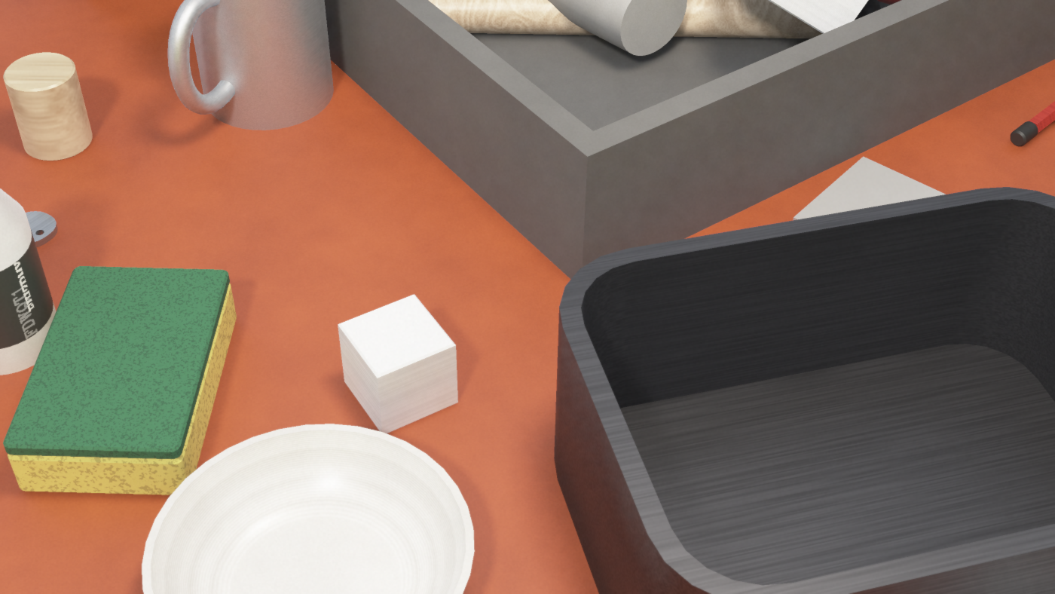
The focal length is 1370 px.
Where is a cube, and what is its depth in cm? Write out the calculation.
Location: (399, 363)
Edge pixels: (376, 309), (423, 417)
Size in the image = √((423 - 376)² + (417 - 309)²) = 118 px
Real size ≈ 4.8 cm
Distance = focal length · real size / size in the image = 1370 · 4.8 / 118 = 55.7 cm
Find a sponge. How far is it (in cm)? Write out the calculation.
Location: (123, 381)
Edge pixels: (38, 357), (212, 403)
Size in the image = √((212 - 38)² + (403 - 357)²) = 180 px
Real size ≈ 7.2 cm
Distance = focal length · real size / size in the image = 1370 · 7.2 / 180 = 54.8 cm
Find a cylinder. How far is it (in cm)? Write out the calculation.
Location: (48, 105)
Edge pixels: (34, 53), (61, 159)
Size in the image = √((61 - 34)² + (159 - 53)²) = 109 px
Real size ≈ 5.4 cm
Distance = focal length · real size / size in the image = 1370 · 5.4 / 109 = 67.9 cm
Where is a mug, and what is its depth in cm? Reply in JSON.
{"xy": [253, 60], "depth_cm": 68.5}
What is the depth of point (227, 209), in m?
0.666
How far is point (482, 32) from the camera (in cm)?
77.1
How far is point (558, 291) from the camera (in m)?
0.625
